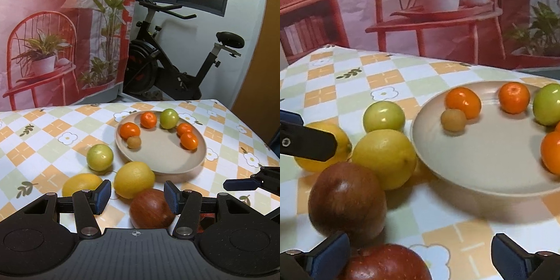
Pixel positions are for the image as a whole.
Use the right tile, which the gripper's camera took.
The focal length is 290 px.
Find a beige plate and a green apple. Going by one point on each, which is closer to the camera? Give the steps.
Beige plate: at (488, 179), depth ≈ 26.7 cm
Green apple: at (384, 116), depth ≈ 31.1 cm
Comparison: 26.7 < 31.1
Closer to the camera: beige plate
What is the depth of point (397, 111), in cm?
31.7
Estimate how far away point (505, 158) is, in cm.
28.4
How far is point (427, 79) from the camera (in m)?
0.439
